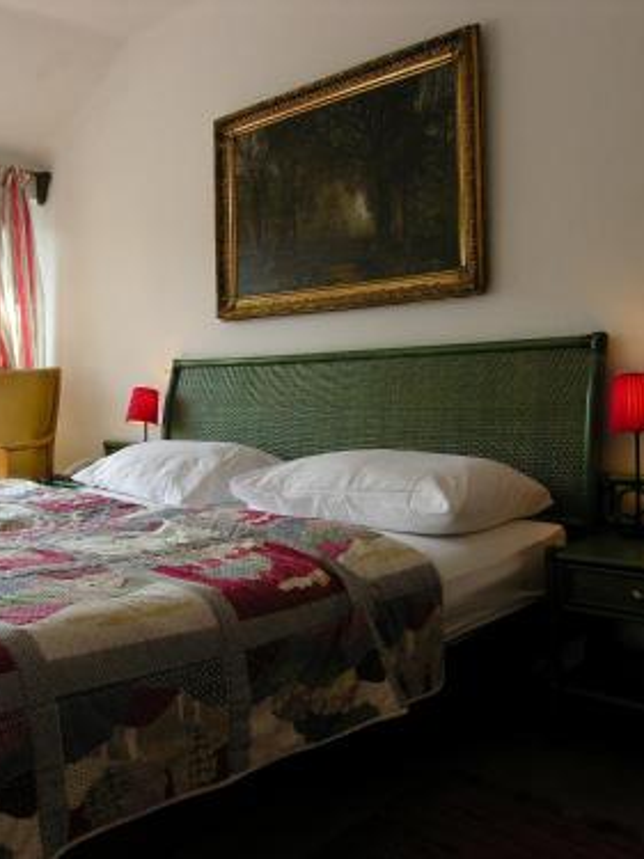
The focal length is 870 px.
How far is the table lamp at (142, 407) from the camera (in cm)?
394.7
